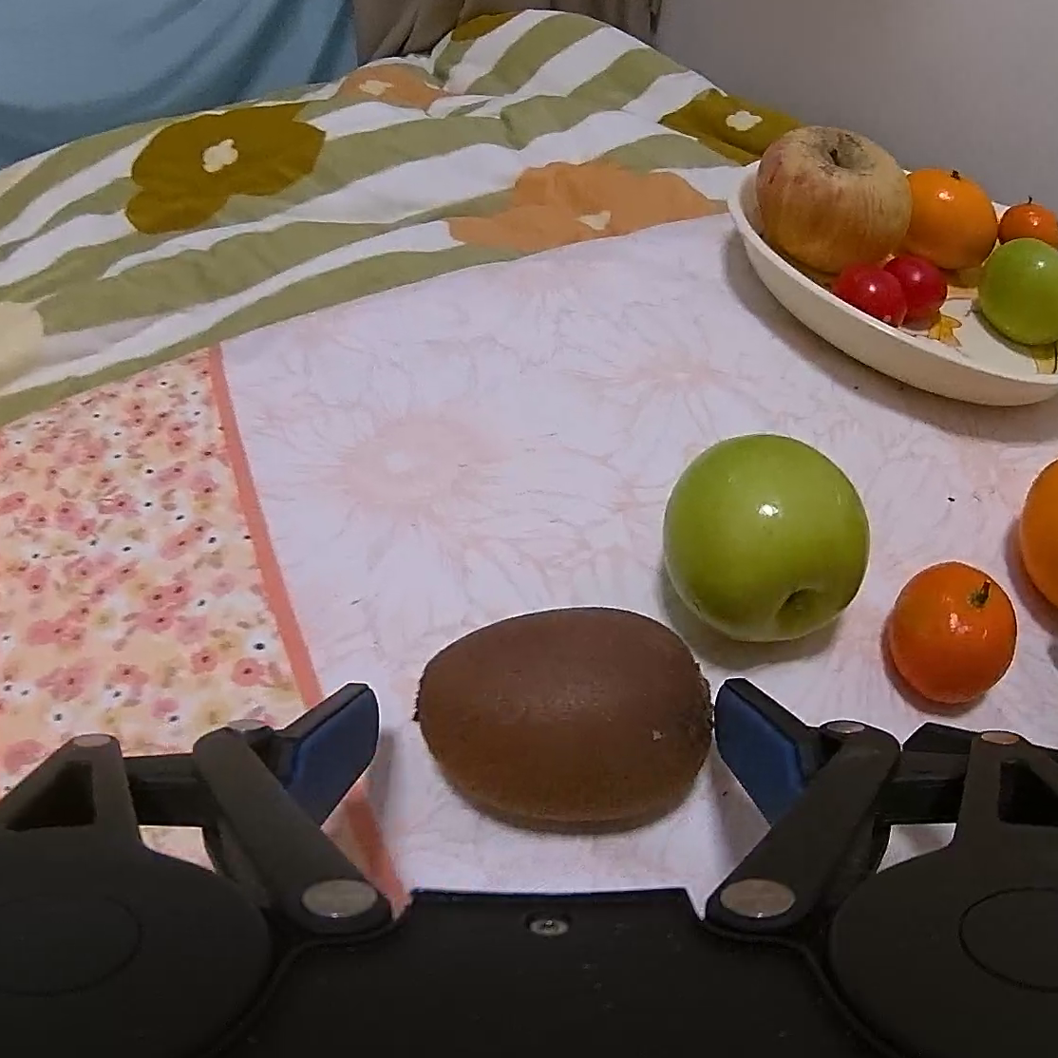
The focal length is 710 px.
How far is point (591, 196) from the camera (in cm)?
70.0
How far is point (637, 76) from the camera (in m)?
0.912
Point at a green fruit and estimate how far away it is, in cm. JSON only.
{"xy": [1028, 292], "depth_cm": 25.7}
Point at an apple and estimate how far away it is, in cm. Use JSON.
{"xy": [764, 528], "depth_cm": 16.0}
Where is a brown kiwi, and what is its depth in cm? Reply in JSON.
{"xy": [563, 716], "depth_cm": 14.0}
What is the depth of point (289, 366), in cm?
25.7
